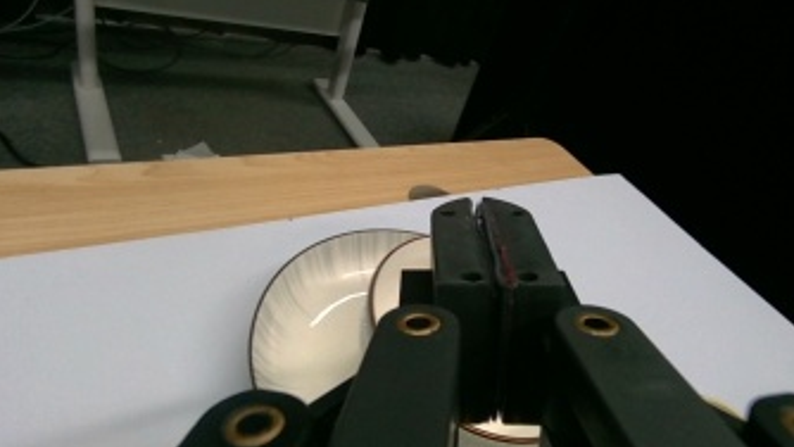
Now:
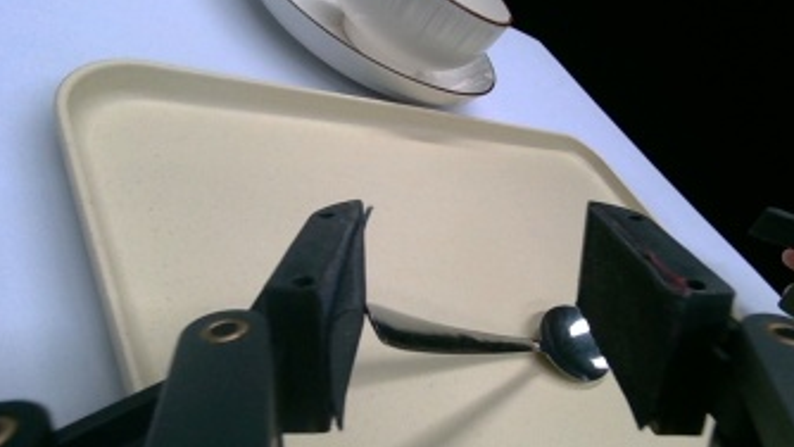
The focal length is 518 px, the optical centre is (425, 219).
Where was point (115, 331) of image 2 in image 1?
out of view
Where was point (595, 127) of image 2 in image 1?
[715, 305]
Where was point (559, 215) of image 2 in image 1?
out of view
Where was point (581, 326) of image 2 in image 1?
out of view
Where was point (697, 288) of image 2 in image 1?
on the gripper
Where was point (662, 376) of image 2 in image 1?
on the gripper
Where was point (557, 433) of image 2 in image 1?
out of view
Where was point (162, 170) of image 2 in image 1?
out of view
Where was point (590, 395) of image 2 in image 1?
out of view
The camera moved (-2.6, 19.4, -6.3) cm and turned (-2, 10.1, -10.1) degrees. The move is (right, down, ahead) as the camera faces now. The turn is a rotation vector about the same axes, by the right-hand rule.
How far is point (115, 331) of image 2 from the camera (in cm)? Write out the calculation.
Match in image 1: out of view, so can't triangulate
Estimated depth ≈ 12.6 cm
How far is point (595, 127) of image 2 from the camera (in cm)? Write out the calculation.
Match in image 1: (715, 305)
Lens distortion: small
Without the rotation = (715, 305) rotated by (2, -10.1, 10.1) degrees = (588, 319)
Shift in y = 319 − 127 = 192 px
Pixels from centre = 319 − 219 = 100 px
Depth = (focal length × move down − pixels from centre × move ahead) ÷ shift = (518 × 19.4 − 100 × (-6.3)) ÷ 192 = (10049.2 − (-630)) ÷ 192 = 10679.2 ÷ 192 = 55.6 cm
